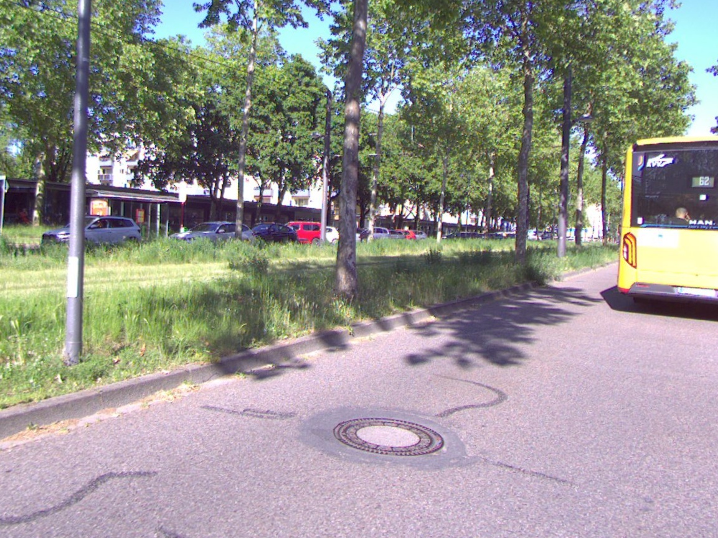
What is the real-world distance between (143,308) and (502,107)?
52922mm

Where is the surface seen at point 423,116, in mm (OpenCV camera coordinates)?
(4815, -11212, 47389)

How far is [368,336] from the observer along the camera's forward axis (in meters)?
8.27

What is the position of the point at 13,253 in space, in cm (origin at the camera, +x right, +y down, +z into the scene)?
(-891, -37, 1480)

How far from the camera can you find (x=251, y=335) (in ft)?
22.7

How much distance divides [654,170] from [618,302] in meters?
3.13

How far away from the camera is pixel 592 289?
1696 centimetres

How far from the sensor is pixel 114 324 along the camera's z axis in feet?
21.8

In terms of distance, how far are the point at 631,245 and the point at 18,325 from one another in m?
10.6

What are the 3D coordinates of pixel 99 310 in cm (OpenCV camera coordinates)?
(-296, 47, 670)

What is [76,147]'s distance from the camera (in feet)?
16.8

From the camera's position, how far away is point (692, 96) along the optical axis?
42.1 metres

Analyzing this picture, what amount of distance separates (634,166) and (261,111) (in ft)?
127

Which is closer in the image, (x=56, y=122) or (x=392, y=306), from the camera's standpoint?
(x=392, y=306)

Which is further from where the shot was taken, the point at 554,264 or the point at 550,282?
the point at 554,264

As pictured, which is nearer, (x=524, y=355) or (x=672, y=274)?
(x=524, y=355)

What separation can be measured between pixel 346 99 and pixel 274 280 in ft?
11.9

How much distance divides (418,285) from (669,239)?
447cm

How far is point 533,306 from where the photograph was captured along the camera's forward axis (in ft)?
40.3

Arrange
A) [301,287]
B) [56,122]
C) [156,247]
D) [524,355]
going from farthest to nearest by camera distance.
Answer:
[56,122]
[156,247]
[301,287]
[524,355]

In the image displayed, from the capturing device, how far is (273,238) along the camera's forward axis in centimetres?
2868

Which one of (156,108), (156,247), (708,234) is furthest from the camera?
(156,108)

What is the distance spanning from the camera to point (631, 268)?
12250mm
